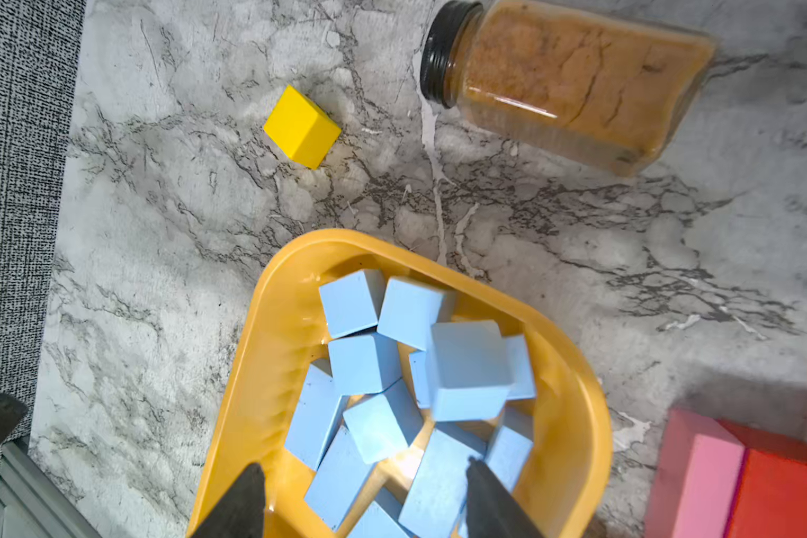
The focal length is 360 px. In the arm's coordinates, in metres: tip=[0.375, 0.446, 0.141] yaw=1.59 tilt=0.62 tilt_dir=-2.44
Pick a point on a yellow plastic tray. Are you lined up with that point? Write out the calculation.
Yellow plastic tray: at (285, 336)
Where the gripper would land if lowered vertically: (430, 410)
Offset right in the image ≈ -0.092 m
Offset up in the image ≈ 0.023 m
Image right, in the arm's axes = (cos(yaw), sin(yaw)) = (cos(1.59), sin(1.59)) = (-0.019, 1.000)
Image up, in the arm's axes = (-sin(yaw), cos(yaw)) = (-1.000, -0.019)
Move = offset right × image right + offset up × image up = -0.092 × (-0.019, 1.000) + 0.023 × (-1.000, -0.019) = (-0.021, -0.092) m
Target = tip + move = (0.375, 0.446) + (-0.021, -0.092) = (0.354, 0.354) m
Distance to move = √((-0.021)² + (-0.092)²) = 0.094 m
Lined up (within 0.02 m)? 0.094 ≥ 0.02, so no
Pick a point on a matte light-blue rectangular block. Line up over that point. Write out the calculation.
Matte light-blue rectangular block: at (342, 475)
Where the gripper would land if lowered vertically: (430, 410)
Offset right in the image ≈ -0.066 m
Offset up in the image ≈ -0.059 m
Image right, in the arm's axes = (cos(yaw), sin(yaw)) = (cos(1.59), sin(1.59)) = (-0.019, 1.000)
Image up, in the arm's axes = (-sin(yaw), cos(yaw)) = (-1.000, -0.019)
Move = offset right × image right + offset up × image up = -0.066 × (-0.019, 1.000) + (-0.059) × (-1.000, -0.019) = (0.060, -0.065) m
Target = tip + move = (0.375, 0.446) + (0.060, -0.065) = (0.435, 0.381) m
Distance to move = √(0.060² + (-0.065)²) = 0.088 m
Lined up already (within 0.02 m)? 0.088 ≥ 0.02, so no
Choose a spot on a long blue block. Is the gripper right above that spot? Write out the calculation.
Long blue block: at (384, 420)
Where the gripper would land if lowered vertically: (430, 410)
Offset right in the image ≈ -0.032 m
Offset up in the image ≈ -0.017 m
Image right, in the arm's axes = (cos(yaw), sin(yaw)) = (cos(1.59), sin(1.59)) = (-0.019, 1.000)
Image up, in the arm's axes = (-sin(yaw), cos(yaw)) = (-1.000, -0.019)
Move = offset right × image right + offset up × image up = -0.032 × (-0.019, 1.000) + (-0.017) × (-1.000, -0.019) = (0.018, -0.032) m
Target = tip + move = (0.375, 0.446) + (0.018, -0.032) = (0.393, 0.414) m
Distance to move = √(0.018² + (-0.032)²) = 0.037 m
Lined up (within 0.02 m)? 0.037 ≥ 0.02, so no
